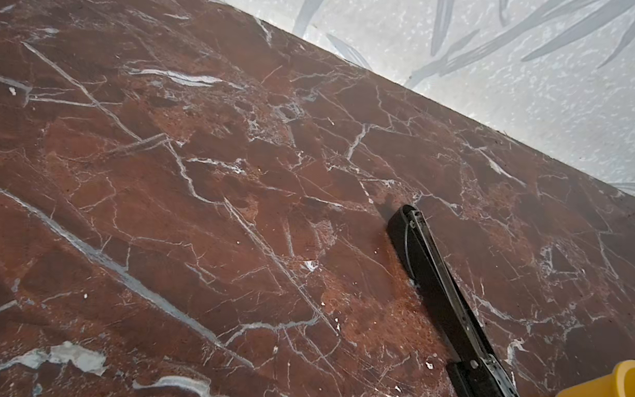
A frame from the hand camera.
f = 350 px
Operator: Quick check: how far is point (184, 178) from point (519, 292) in cm?
Robot: 38cm
Operator: In this photo, does point (542, 159) lie less than 50cm from the point the shot was taken from?
Robot: no
Operator: In this picture, how far from the camera is point (187, 26) in cm?
Robot: 42cm
Operator: Which is farther out, point (562, 228) or point (184, 178)?
Robot: point (562, 228)
